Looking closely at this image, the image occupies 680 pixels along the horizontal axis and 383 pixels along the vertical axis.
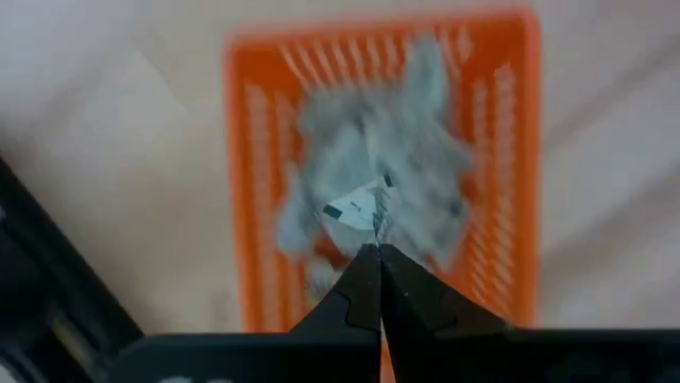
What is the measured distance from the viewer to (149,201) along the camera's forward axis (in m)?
0.208

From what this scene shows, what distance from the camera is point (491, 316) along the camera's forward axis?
6.3cm

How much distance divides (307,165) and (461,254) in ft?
0.299

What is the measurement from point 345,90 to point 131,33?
0.439 feet

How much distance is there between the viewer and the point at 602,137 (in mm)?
165

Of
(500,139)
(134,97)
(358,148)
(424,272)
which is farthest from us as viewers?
(134,97)

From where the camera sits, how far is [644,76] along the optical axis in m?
0.159

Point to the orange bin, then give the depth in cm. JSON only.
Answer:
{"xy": [510, 160], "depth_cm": 13.3}

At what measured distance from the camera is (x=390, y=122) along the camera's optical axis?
0.164 m

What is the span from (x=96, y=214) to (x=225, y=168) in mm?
94

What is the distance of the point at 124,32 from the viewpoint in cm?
19.8

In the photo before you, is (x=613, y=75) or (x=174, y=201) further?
(x=174, y=201)

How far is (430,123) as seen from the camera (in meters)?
0.160

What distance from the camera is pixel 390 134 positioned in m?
0.163

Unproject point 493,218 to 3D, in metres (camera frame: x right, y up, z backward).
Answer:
(0.067, -0.010, -0.153)

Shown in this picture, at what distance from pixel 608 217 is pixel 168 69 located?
0.248m

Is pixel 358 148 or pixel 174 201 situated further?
pixel 174 201

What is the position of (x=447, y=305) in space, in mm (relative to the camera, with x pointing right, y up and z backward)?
(20, -21, -67)
